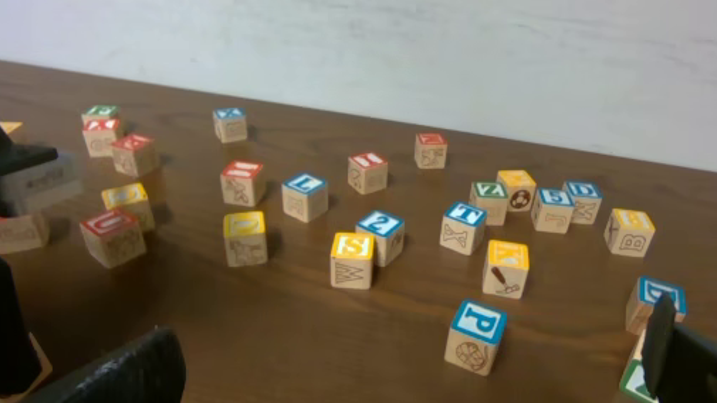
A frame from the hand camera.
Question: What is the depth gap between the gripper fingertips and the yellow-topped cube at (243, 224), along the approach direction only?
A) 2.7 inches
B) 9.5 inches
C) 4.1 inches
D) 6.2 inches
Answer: B

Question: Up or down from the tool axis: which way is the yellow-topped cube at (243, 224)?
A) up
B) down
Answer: B

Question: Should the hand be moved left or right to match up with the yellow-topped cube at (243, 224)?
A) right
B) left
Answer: B

